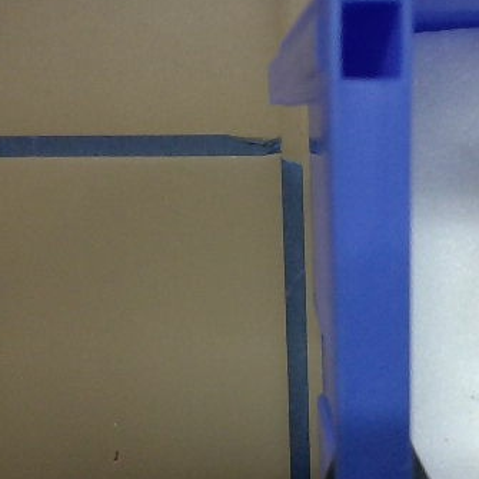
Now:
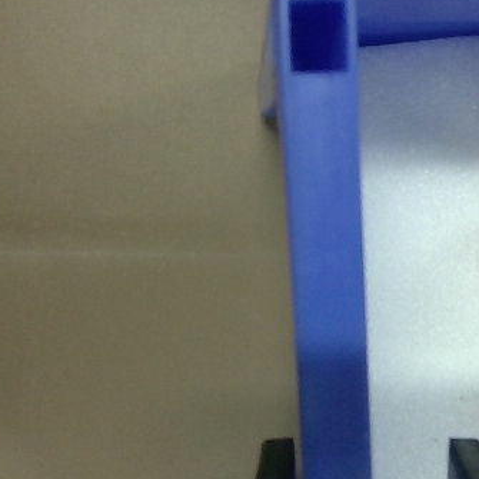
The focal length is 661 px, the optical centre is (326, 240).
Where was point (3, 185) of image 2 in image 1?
out of view
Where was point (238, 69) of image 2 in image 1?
out of view
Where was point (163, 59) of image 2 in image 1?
out of view
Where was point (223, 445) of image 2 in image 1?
out of view
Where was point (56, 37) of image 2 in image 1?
out of view
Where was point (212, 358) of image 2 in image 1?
out of view
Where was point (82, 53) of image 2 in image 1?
out of view
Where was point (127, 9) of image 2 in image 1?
out of view
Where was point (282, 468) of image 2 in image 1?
on the gripper
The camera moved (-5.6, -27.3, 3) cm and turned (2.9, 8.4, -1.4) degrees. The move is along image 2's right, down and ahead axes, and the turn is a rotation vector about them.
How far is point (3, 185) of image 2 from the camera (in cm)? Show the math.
Match in image 1: out of view, so can't triangulate
Depth by eye ≈ 22.6 cm
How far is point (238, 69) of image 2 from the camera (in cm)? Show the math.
Match in image 1: out of view, so can't triangulate
Depth by eye ≈ 22.9 cm
